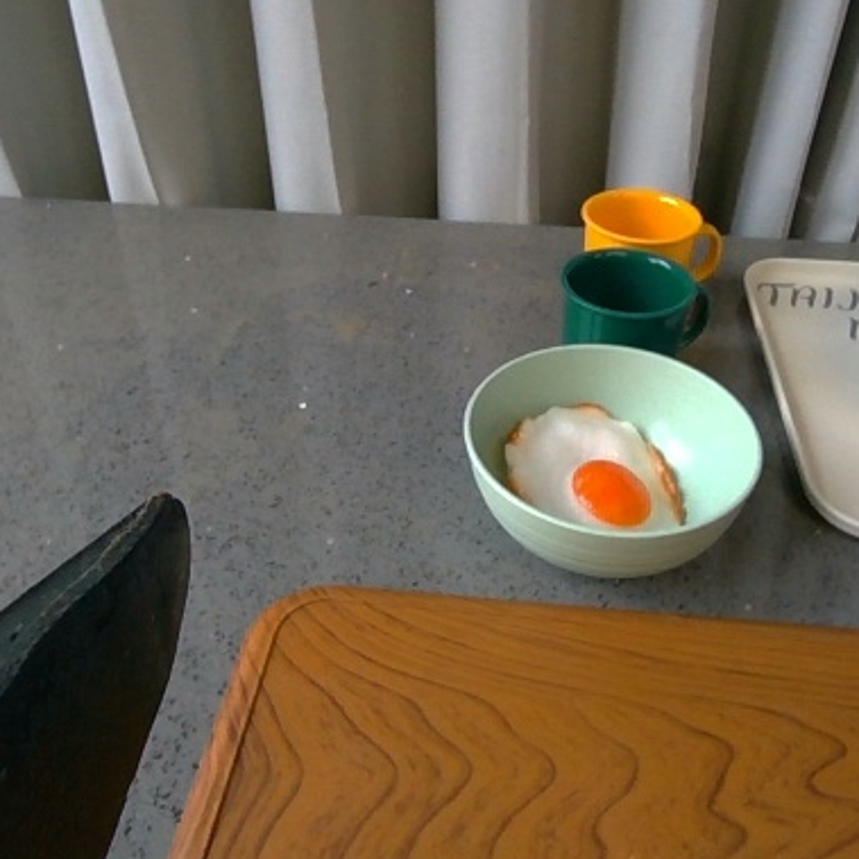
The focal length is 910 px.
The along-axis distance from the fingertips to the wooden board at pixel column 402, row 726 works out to 0.130 m.
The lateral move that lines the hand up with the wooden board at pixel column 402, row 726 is 0.030 m left.
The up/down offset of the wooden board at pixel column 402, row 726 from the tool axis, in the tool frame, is 0.209 m down.
